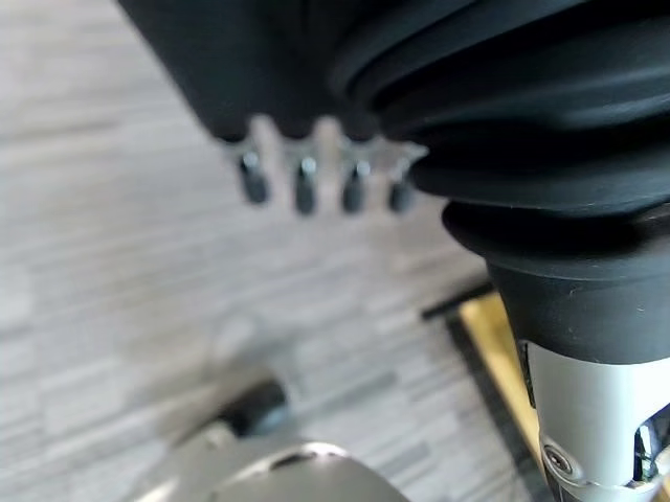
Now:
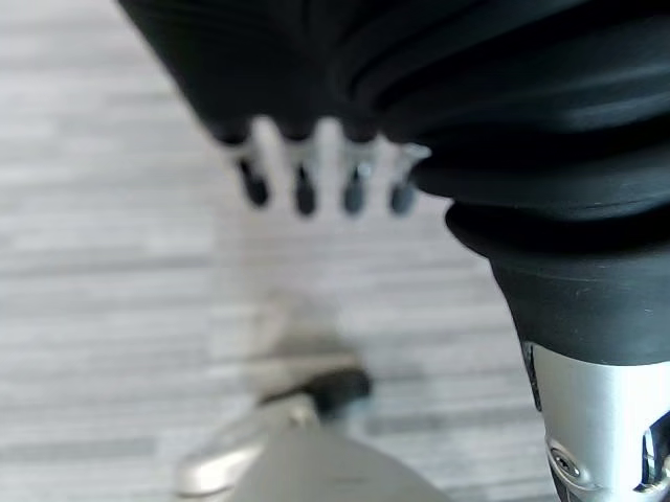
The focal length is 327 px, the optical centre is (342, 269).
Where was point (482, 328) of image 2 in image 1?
[335, 320]
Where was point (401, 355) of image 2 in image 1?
[265, 366]
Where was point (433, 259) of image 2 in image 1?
[281, 268]
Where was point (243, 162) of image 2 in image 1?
on the gripper
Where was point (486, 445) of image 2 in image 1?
[356, 421]
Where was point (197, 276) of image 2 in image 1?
[14, 350]
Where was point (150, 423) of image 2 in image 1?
out of view
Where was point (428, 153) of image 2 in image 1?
on the gripper
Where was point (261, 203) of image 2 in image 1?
on the gripper
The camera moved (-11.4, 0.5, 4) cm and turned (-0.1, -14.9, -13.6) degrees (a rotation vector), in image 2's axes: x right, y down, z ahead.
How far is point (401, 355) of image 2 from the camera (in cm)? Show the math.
Same point in image 1: (265, 366)
Lens distortion: small
Corrected for the turn = (265, 366) rotated by (0.1, 14.9, 13.6) degrees = (331, 352)
Parallax in x = 331 − 401 = -70 px
Pixels from centre = 331 − 342 = -11 px
Depth = (focal length × move right − pixels from centre × move ahead) ÷ parallax = (327 × (-11.4) − (-11) × 4) ÷ (-70) = (-3727.8 − (-44)) ÷ (-70) = -3683.8 ÷ (-70) = 52.6 cm
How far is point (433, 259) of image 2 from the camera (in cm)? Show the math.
Same point in image 1: (281, 268)
Lens distortion: small
Corrected for the turn = (281, 268) rotated by (0.1, 14.9, 13.6) degrees = (368, 263)
Parallax in x = 368 − 433 = -65 px
Pixels from centre = 368 − 342 = 26 px
Depth = (focal length × move right − pixels from centre × move ahead) ÷ parallax = (327 × (-11.4) − 26 × 4) ÷ (-65) = (-3727.8 − 104) ÷ (-65) = -3831.8 ÷ (-65) = 59.0 cm
